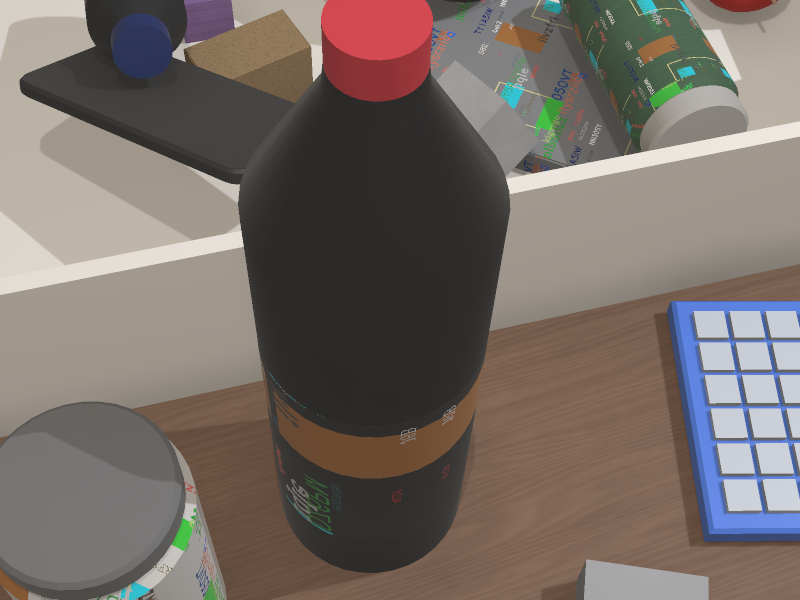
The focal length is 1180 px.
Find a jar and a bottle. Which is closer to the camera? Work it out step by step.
Jar: pixel (657, 70), depth ~ 62.0 cm
Bottle: pixel (373, 289), depth ~ 35.5 cm
Compare the depths: 35.5 < 62.0
Closer to the camera: bottle
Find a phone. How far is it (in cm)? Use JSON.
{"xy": [163, 109], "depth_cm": 59.8}
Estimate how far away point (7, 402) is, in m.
0.562
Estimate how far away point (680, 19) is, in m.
0.639
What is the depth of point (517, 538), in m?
0.567
